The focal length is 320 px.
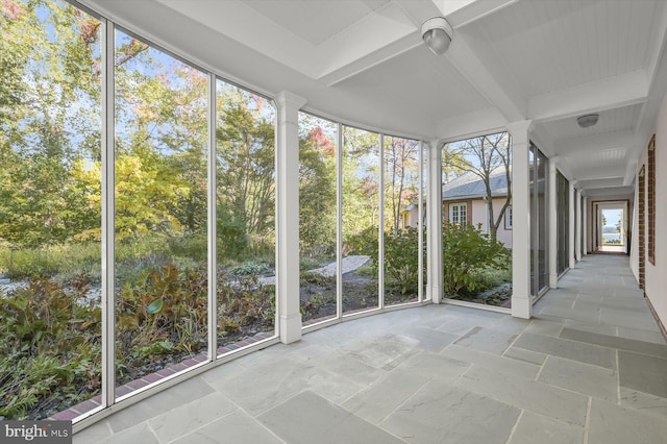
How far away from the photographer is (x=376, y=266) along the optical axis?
439cm

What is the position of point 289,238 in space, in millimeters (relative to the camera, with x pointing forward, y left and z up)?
(3203, 443, -161)

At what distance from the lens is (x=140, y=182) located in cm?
220

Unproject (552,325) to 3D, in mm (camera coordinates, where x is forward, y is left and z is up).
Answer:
(3691, -2526, -1194)

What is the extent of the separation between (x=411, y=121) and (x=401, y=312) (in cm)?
257

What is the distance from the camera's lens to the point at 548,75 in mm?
3264

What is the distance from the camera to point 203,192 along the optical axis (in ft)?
8.57

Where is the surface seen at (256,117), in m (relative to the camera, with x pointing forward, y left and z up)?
(3.06, 0.73, 1.00)

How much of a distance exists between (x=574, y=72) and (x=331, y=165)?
263 cm

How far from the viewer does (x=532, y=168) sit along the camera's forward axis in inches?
187

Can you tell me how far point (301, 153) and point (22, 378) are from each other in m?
2.73

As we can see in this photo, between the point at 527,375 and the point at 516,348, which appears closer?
the point at 527,375

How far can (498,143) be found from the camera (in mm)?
4410

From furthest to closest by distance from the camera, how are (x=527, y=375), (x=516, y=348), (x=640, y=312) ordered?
(x=640, y=312) > (x=516, y=348) > (x=527, y=375)

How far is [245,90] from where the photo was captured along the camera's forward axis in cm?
292

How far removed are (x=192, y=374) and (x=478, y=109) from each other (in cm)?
438

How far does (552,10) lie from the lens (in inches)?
88.0

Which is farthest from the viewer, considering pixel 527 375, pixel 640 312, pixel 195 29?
pixel 640 312

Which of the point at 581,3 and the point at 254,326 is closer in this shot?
the point at 581,3

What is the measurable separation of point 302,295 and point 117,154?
227 centimetres

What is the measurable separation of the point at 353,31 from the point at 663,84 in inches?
115

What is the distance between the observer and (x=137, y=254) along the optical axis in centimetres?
219
